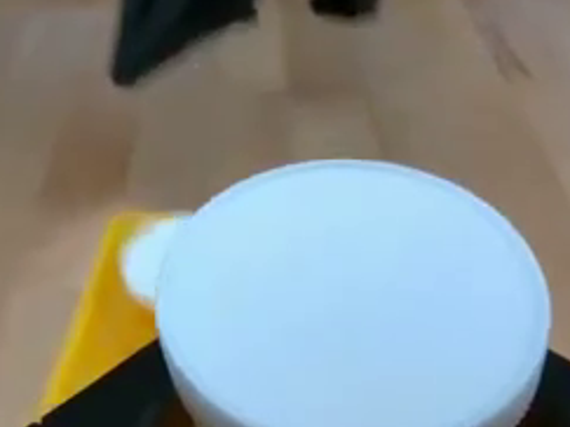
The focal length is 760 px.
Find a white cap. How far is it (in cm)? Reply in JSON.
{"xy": [355, 303], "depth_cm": 8.3}
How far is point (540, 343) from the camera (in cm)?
7.9
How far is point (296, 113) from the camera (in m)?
0.467
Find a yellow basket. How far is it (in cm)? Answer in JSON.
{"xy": [111, 331], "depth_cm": 26.4}
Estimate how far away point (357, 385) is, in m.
0.075
